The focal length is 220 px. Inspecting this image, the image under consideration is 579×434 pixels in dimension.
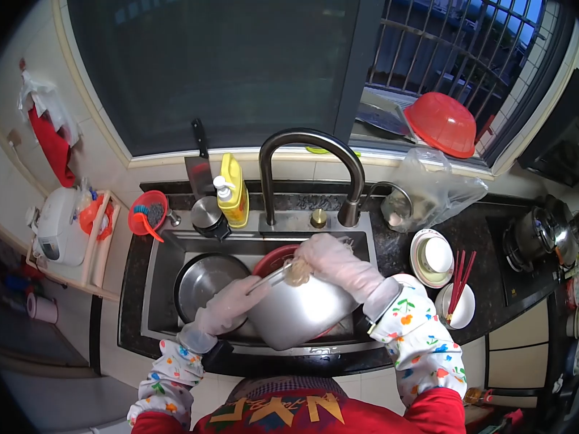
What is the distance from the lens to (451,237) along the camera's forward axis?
65.8cm

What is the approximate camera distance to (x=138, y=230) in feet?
2.14

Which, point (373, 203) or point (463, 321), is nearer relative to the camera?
point (463, 321)

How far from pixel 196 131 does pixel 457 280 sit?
0.88 m

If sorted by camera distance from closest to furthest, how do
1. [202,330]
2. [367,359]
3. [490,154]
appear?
[202,330], [367,359], [490,154]

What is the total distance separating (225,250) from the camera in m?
0.86

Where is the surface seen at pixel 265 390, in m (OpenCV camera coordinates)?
(-0.053, 0.343, 0.337)

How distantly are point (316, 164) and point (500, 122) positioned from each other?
834 mm

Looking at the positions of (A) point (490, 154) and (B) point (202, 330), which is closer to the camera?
(B) point (202, 330)

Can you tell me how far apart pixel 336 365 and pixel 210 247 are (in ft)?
2.09

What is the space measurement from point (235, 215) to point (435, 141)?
749mm

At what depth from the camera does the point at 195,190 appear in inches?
27.93

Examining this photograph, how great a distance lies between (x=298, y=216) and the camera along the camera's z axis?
0.71 metres

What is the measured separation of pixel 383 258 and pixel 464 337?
437 mm

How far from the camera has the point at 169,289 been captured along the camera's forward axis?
708mm

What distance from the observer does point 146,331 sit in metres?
0.53

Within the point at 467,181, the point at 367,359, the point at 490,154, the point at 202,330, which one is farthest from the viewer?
the point at 490,154

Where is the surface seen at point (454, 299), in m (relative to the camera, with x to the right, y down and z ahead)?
(0.500, 0.253, 0.502)

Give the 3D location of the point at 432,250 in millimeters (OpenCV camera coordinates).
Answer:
(413, 98, 540)

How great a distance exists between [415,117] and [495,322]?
2.844ft

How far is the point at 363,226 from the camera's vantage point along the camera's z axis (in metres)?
0.69

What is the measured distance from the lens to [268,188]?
53.3 cm
